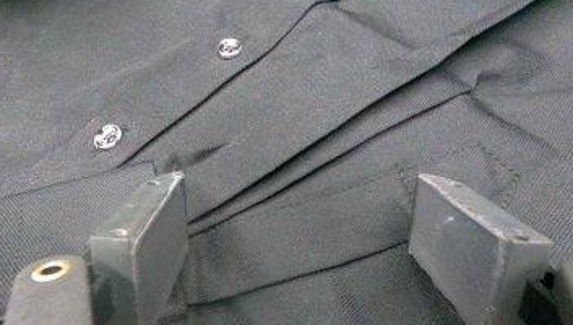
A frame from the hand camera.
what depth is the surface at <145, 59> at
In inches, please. 6.4 in
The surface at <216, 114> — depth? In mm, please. 138 mm
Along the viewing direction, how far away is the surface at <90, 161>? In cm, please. 13.0 cm
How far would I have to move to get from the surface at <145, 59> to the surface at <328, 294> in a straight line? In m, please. 0.131 m
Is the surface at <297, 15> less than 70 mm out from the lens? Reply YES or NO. NO
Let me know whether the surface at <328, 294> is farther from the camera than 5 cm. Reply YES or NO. YES
